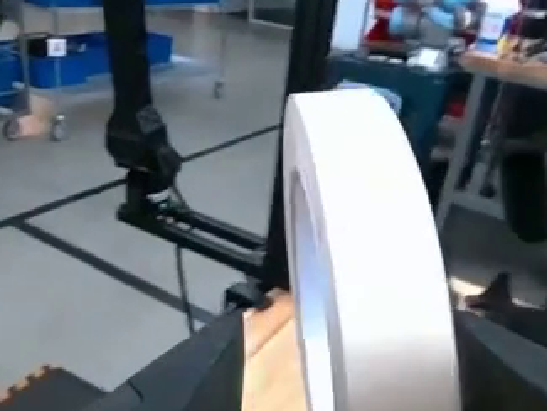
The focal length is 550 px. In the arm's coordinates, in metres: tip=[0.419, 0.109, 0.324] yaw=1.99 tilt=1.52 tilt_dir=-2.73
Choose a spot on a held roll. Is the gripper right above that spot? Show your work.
Held roll: pixel (372, 295)
Spot straight below the gripper: (343, 332)
Error right in the picture ≈ 0.000 m
Error up in the picture ≈ -0.017 m (measured parallel to the ground, though from here the point appears above the landing spot)
Picture right, in the arm's axes = (cos(yaw), sin(yaw)) = (cos(1.99), sin(1.99)) = (-0.407, 0.913)
Picture up, in the arm's axes = (-sin(yaw), cos(yaw)) = (-0.913, -0.407)
Move = error right × picture right + error up × picture up = 0.000 × (-0.407, 0.913) + (-0.017) × (-0.913, -0.407) = (0.016, 0.007) m
Goal = tip + move = (0.419, 0.109) + (0.016, 0.007) = (0.435, 0.116) m
Length of the move = √(0.016² + 0.007²) = 0.017 m
Lined up (within 0.02 m)? 0.017 < 0.02, so yes
